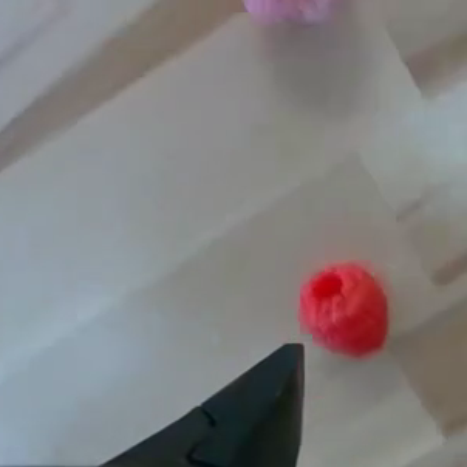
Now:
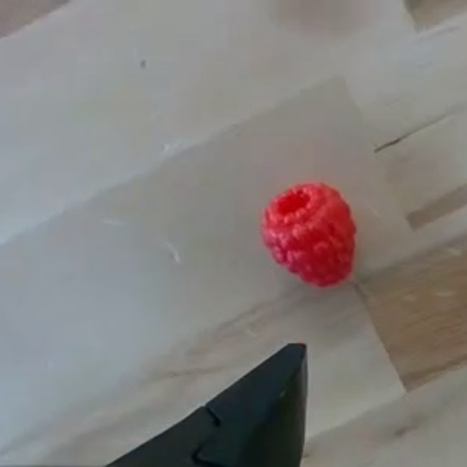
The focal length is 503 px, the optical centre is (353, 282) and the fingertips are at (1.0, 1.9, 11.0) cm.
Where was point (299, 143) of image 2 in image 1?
[323, 222]
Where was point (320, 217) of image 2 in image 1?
[356, 303]
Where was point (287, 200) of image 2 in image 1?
[321, 286]
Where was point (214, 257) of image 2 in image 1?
[251, 338]
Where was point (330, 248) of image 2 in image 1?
[366, 326]
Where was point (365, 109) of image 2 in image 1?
[382, 180]
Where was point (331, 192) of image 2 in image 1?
[362, 274]
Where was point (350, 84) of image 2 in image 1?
[365, 159]
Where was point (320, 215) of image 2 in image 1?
[356, 301]
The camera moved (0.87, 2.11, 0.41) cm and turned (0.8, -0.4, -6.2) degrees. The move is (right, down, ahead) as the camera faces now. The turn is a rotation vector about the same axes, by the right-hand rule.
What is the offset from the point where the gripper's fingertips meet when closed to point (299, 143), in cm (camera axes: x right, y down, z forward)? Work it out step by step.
Same point in image 1: (323, 222)
Lens distortion: small
Corrected for the turn = (323, 222) rotated by (-0.8, 0.4, 6.2) degrees = (333, 226)
Shift in y = 226 - 143 = 83 px
Pixels from centre = 226 - 282 = -56 px
Depth = (focal length * move down - pixels from centre * move ahead) / shift = (503 * 2.11 - (-56) * 0.41) / 83 = (1061.33 - (-22.96)) / 83 = 1084.29 / 83 = 13.1 cm
Right of the camera = (x - centre x) * depth / focal length = (299 - 353) * 13.1 / 503 = -1.4 cm
Down from the camera = (y - centre y) * depth / focal length = (143 - 282) * 13.1 / 503 = -3.6 cm
Offset = (right, down, depth) - fingertips = (-1.4, -3.6, 13.1) - (1.0, 1.9, 11.0) = (-2.4, -5.5, 2.1) cm
Between the fingers? no
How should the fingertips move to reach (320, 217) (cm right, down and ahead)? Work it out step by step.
Same point in image 1: (356, 303)
Lens distortion: small
Corrected for the turn = (356, 303) rotated by (-0.8, 0.4, 6.2) degrees = (357, 310)
Shift in y = 310 - 217 = 93 px
Pixels from centre = 310 - 282 = 28 px
Depth = (focal length * move down - pixels from centre * move ahead) / shift = (503 * 2.11 - 28 * 0.41) / 93 = (1061.33 - 11.48) / 93 = 1049.85 / 93 = 11.3 cm
Right of the camera = (x - centre x) * depth / focal length = (320 - 353) * 11.3 / 503 = -0.7 cm
Down from the camera = (y - centre y) * depth / focal length = (217 - 282) * 11.3 / 503 = -1.5 cm
Offset = (right, down, depth) - fingertips = (-0.7, -1.5, 11.3) - (1.0, 1.9, 11.0) = (-1.7, -3.4, 0.3) cm
Between the fingers? no
